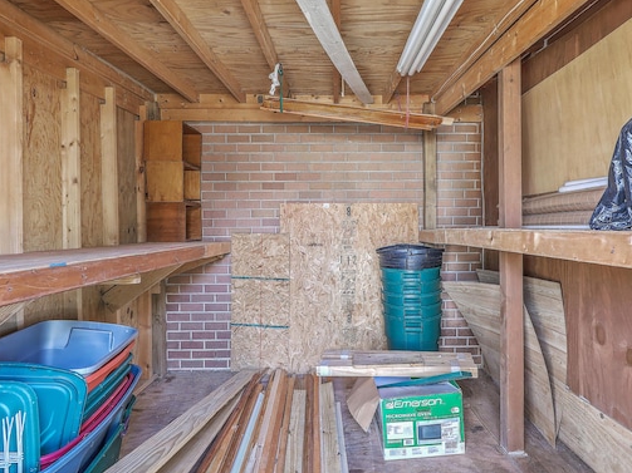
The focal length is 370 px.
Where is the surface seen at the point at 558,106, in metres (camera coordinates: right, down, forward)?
(1.48, -0.79, 2.23)

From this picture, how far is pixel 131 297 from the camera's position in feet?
8.57

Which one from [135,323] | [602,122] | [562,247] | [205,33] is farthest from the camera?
[135,323]

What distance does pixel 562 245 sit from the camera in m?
1.30

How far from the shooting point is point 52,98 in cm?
230

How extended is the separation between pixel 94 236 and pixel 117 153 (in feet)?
2.12

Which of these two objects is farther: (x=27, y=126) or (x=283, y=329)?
(x=283, y=329)

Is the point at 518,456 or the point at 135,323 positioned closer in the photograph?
the point at 518,456

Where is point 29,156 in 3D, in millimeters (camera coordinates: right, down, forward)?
(-1564, -439, 2120)

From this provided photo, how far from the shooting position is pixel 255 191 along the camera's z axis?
11.0ft

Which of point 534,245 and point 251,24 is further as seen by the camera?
point 251,24

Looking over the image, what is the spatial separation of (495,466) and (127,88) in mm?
3546

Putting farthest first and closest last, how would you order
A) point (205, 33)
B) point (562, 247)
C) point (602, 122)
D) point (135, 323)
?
1. point (135, 323)
2. point (205, 33)
3. point (602, 122)
4. point (562, 247)

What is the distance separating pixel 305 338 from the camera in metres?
3.26

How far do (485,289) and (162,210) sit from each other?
2.57 m

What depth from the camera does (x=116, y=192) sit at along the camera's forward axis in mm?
2786

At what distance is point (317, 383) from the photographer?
2972 millimetres

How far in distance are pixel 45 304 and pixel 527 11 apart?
118 inches

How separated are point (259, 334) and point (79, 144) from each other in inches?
77.1

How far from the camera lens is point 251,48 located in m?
2.47

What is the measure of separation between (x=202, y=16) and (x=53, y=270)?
1580 millimetres

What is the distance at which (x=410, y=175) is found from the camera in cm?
333

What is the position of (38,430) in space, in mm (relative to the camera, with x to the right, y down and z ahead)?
(-995, 701, 1381)
